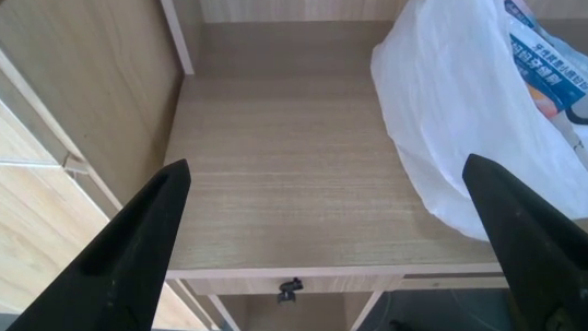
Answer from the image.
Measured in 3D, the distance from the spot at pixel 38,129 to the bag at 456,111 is 38.5 cm.
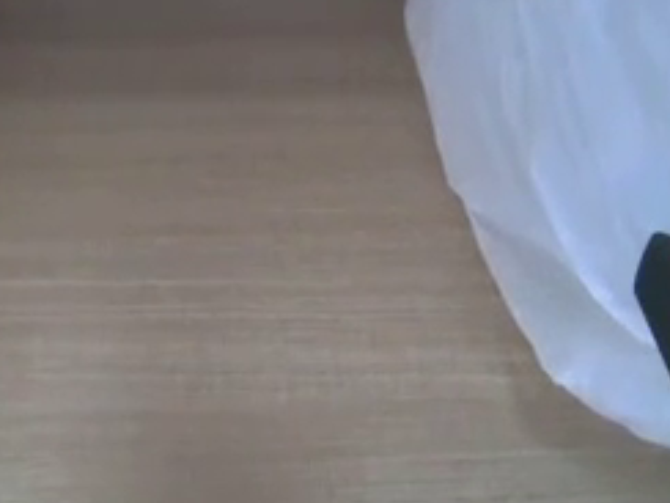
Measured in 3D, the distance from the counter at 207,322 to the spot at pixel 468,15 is 20.6 cm.
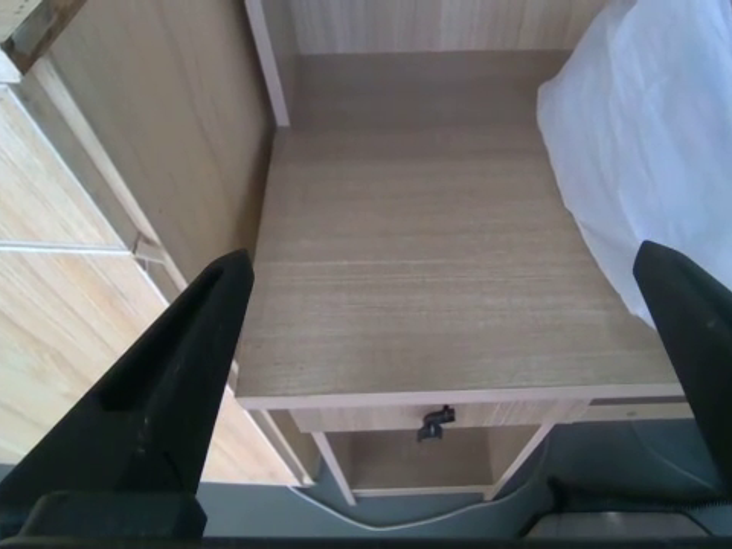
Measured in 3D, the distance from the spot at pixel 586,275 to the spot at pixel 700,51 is 19.0 cm.
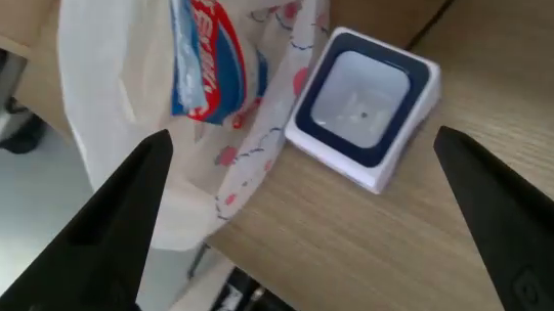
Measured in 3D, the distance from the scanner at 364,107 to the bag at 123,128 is 20.7 cm.
